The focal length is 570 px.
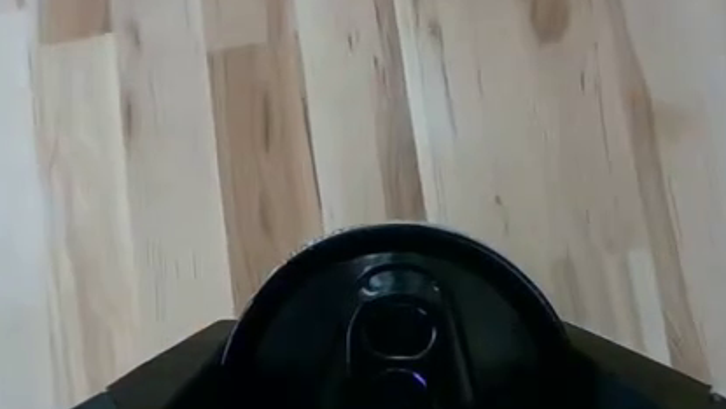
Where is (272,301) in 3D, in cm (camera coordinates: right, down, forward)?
(-1.5, 1.6, 9.1)

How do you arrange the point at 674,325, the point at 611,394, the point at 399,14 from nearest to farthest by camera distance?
the point at 611,394
the point at 674,325
the point at 399,14

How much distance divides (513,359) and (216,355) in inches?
1.85

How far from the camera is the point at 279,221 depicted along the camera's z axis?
0.248 m

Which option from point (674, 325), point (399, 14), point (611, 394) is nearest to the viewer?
point (611, 394)

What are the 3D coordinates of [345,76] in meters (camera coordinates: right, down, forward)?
(-0.008, -0.056, 0.255)

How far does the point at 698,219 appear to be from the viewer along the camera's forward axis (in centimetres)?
23.3

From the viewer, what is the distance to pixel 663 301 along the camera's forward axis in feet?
0.750

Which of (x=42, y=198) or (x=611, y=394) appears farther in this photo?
(x=42, y=198)

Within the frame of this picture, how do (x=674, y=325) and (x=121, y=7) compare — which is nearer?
(x=674, y=325)

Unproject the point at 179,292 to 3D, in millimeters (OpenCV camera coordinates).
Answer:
(-82, 39, 247)

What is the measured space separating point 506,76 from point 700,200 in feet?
0.308

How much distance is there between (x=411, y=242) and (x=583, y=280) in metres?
0.166

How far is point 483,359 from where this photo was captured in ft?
0.291

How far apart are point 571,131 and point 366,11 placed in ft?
0.339

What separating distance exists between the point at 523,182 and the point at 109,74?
0.194 metres

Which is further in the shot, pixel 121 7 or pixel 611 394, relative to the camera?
pixel 121 7

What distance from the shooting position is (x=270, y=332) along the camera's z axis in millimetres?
90

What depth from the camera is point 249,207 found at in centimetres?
25.0

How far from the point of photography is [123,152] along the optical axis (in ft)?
0.850

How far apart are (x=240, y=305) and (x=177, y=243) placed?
0.131ft

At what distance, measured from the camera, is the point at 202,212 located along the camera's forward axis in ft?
0.825

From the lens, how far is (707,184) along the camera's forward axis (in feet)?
0.769
